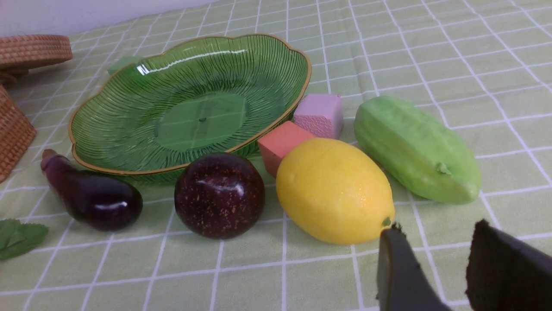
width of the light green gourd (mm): 54
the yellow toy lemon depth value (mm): 256
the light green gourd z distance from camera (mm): 282
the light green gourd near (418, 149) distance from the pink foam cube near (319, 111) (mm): 102
